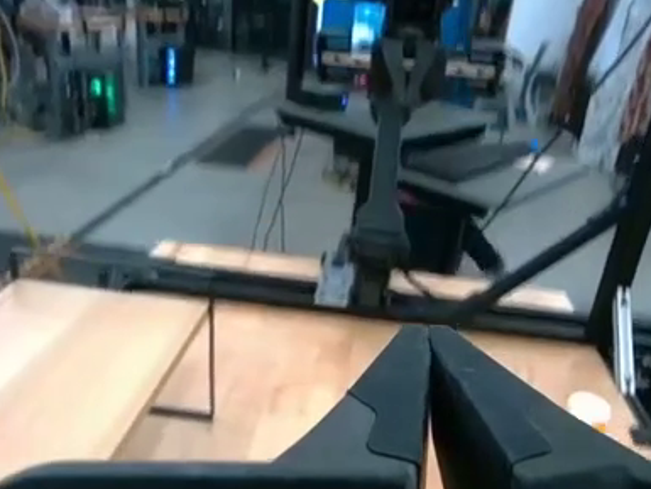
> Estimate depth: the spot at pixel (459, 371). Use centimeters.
8.3
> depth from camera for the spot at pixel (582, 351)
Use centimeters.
78.7
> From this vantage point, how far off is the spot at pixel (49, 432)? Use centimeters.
38.3
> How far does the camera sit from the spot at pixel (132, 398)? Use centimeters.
42.1
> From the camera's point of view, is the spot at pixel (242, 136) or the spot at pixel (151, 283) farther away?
spot at pixel (242, 136)
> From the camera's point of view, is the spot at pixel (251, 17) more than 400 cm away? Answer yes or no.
Yes.
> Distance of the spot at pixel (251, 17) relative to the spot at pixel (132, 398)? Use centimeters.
521.3
